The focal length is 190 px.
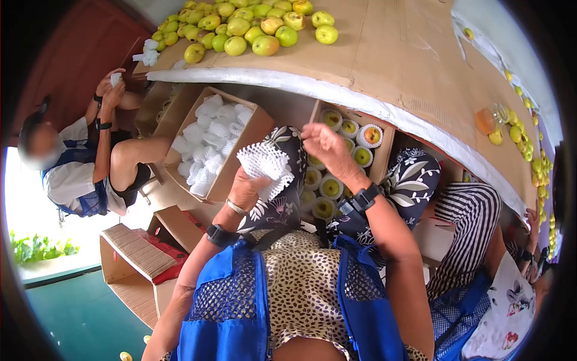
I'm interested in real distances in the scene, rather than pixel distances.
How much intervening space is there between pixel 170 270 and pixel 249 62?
63.8 cm

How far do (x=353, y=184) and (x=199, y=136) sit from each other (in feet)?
1.935

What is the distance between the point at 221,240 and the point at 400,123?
17.99 inches

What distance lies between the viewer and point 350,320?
6.00 inches

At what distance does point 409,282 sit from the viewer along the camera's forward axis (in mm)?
213

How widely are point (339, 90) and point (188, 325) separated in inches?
19.90

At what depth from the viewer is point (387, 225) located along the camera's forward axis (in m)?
0.294

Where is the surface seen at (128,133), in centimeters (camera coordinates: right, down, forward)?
(-97.9, -33.1, 78.5)

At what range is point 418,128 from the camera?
33.4 cm

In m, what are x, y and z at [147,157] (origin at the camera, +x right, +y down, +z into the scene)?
(-0.526, -0.112, 0.546)

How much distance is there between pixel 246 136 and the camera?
603 mm

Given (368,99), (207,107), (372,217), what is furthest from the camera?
(207,107)

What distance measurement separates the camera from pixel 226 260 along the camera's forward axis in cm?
24.3

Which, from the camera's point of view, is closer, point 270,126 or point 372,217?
point 372,217

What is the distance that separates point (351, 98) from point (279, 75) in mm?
185

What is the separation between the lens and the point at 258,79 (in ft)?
1.349

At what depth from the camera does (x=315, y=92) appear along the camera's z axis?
0.392m

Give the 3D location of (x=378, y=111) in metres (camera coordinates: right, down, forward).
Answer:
(0.206, -0.170, 0.354)

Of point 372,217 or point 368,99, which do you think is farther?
point 368,99

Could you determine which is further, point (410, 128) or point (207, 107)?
point (207, 107)

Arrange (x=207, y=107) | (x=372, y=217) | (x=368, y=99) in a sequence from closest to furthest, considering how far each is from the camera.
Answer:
(x=372, y=217), (x=368, y=99), (x=207, y=107)

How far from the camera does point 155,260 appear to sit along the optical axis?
43.8 cm

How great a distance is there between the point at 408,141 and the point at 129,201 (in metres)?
1.322
